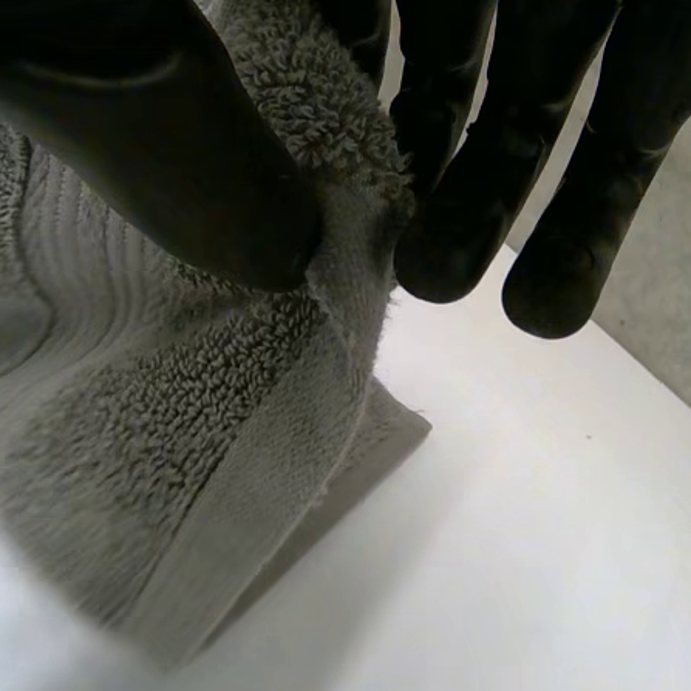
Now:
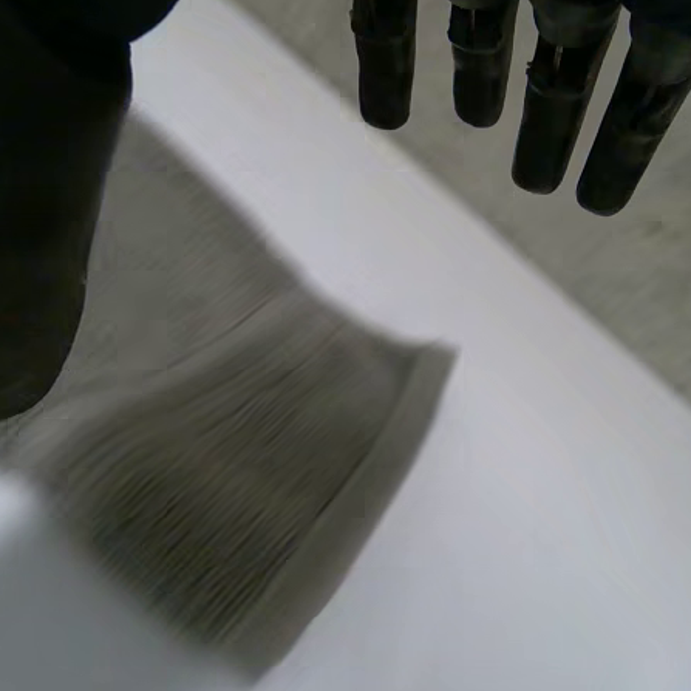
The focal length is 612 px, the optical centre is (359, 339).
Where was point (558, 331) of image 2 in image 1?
[595, 366]
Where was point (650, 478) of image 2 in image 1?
[683, 516]
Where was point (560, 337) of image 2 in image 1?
[596, 372]
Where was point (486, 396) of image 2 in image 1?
[505, 417]
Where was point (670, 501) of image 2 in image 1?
out of view
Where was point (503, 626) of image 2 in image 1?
[494, 632]
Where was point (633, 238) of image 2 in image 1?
[676, 277]
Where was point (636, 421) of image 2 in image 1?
[674, 459]
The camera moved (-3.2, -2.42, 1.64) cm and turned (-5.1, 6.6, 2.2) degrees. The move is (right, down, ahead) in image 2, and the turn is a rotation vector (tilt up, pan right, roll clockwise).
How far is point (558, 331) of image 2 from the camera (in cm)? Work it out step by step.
Match in image 1: (595, 366)
Lens distortion: small
With the camera's turn undone = (595, 366) rotated by (5.1, -6.6, -2.2) degrees = (517, 304)
Shift in x = 517 - 558 = -41 px
Pixels from centre = 517 - 359 = 158 px
Depth = (focal length · move right - pixels from centre · move ahead) / shift = (612 · (-3.2) - 158 · 1.64) / (-41) = (-1958.4 - 259.12) / (-41) = -2217.52 / (-41) = 54.1 cm
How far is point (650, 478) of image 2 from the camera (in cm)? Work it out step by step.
Match in image 1: (683, 516)
Lens distortion: small
With the camera's turn undone = (683, 516) rotated by (5.1, -6.6, -2.2) degrees = (597, 441)
Shift in x = 597 - 650 = -53 px
Pixels from centre = 597 - 359 = 238 px
Depth = (focal length · move right - pixels from centre · move ahead) / shift = (612 · (-3.2) - 238 · 1.64) / (-53) = (-1958.4 - 390.32) / (-53) = -2348.72 / (-53) = 44.3 cm
